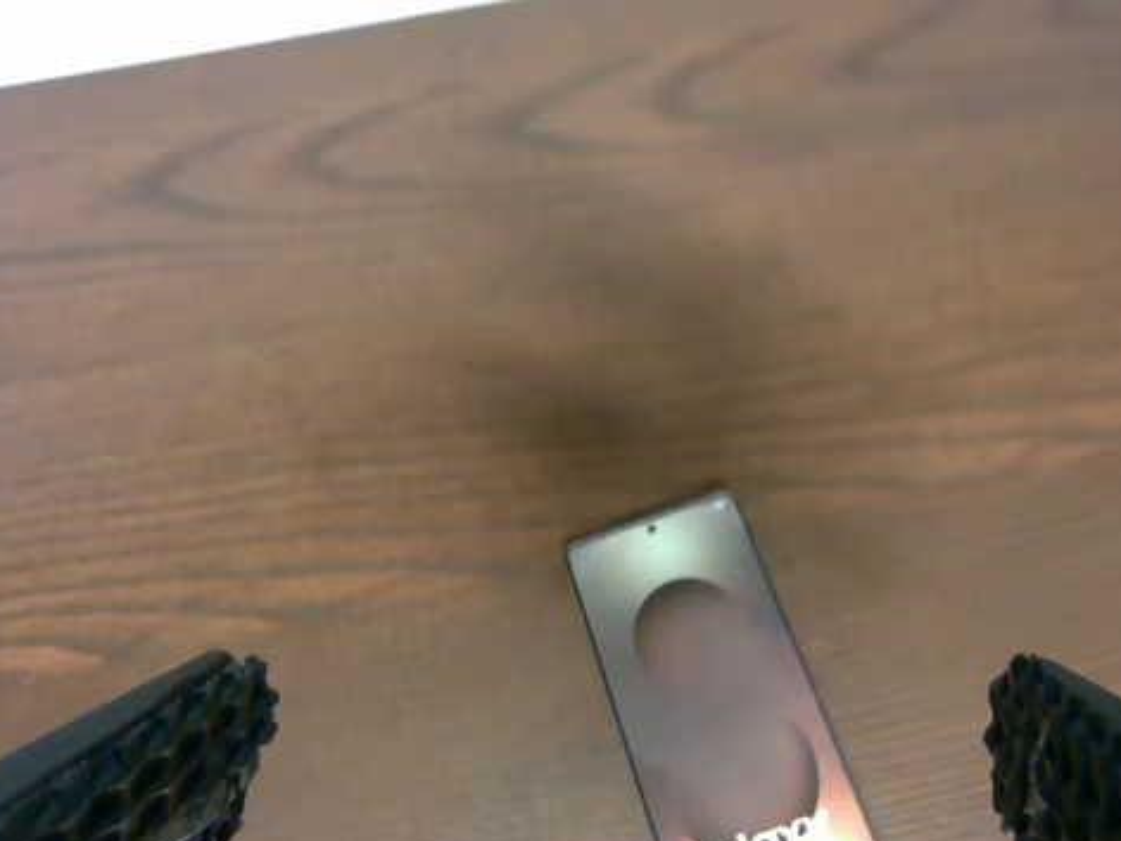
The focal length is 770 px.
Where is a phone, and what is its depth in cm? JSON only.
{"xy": [749, 794], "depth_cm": 28.5}
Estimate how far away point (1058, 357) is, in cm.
35.6
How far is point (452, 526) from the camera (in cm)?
33.2
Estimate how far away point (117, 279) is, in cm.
38.7
